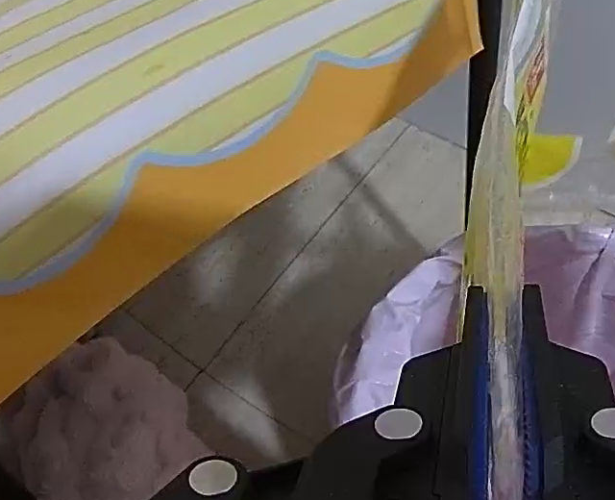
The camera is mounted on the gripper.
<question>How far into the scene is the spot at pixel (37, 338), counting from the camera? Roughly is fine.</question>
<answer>approximately 7in</answer>
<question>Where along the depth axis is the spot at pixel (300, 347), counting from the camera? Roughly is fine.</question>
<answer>approximately 25in</answer>
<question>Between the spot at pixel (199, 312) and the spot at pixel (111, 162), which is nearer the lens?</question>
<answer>the spot at pixel (111, 162)</answer>
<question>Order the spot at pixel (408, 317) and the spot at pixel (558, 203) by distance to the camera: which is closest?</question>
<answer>the spot at pixel (408, 317)</answer>
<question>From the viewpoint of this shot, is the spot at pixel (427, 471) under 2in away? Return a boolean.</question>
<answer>false</answer>
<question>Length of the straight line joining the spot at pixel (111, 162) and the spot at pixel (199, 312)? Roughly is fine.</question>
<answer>approximately 20in</answer>
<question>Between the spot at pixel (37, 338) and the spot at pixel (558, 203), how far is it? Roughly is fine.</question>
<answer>approximately 27in</answer>
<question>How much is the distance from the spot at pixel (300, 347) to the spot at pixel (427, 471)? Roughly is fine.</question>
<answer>approximately 23in</answer>
